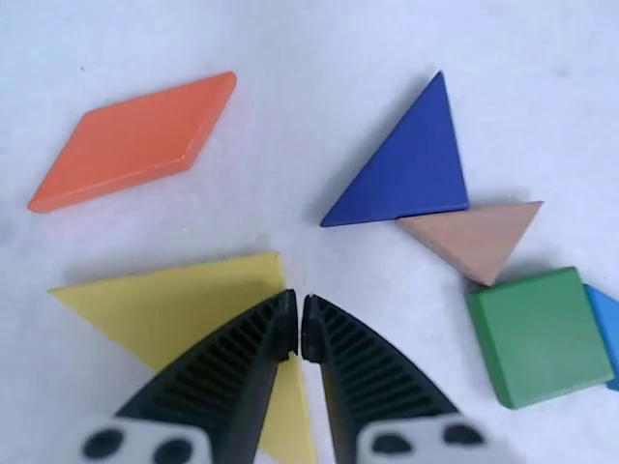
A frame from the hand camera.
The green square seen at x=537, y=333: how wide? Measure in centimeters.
3.8 cm
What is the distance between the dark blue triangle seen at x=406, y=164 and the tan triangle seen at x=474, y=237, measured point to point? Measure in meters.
0.034 m
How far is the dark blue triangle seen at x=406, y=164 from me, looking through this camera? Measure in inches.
5.8 in
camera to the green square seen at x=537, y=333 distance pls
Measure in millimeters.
145 mm
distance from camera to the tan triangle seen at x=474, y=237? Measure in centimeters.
14.8 cm
